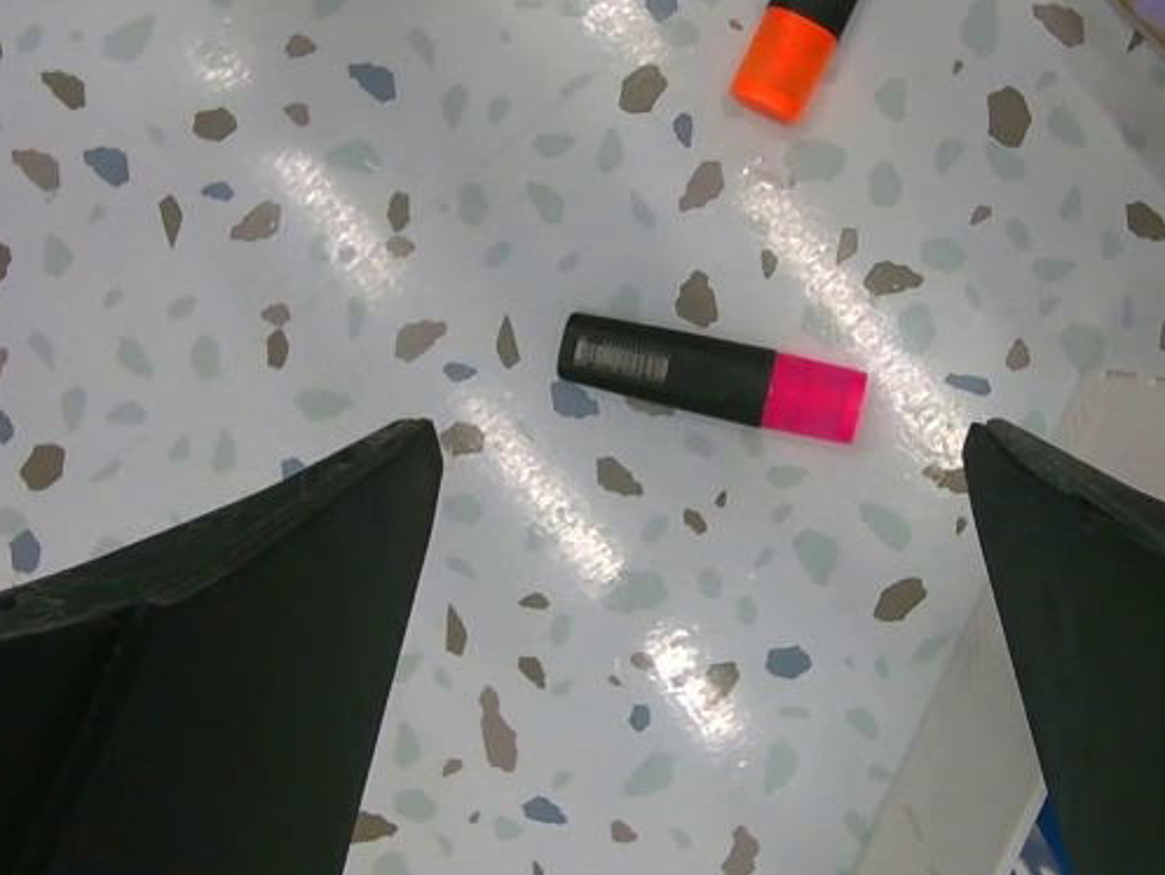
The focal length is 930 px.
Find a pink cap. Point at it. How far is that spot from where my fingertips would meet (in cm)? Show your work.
Where the fingertips would meet: pixel (696, 442), depth ≈ 14.9 cm
Pink cap: pixel (814, 399), depth ≈ 31.2 cm
Forward = object depth - fingertip depth = 31.2 - 14.9 = 16.3 cm
Right of the fingertips ≈ 3.8 cm
Down from the fingertips ≈ 0.5 cm
Total distance = √(forward² + right² + down²) = √(16.3² + 3.8² + 0.5²) = 16.7 cm
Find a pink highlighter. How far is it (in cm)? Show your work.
Position in the image: (695, 374)
Edge pixels: (563, 342), (860, 411)
Size in the image = √((860 - 563)² + (411 - 342)²) = 305 px
True size ≈ 10.4 cm
Distance = focal length × true size / size in the image = 930 × 10.4 / 305 = 31.7 cm
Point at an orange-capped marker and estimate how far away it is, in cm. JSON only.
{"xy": [788, 57], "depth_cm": 31.1}
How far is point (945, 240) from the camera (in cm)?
32.7
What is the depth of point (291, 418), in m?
0.332
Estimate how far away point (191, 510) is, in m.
0.334
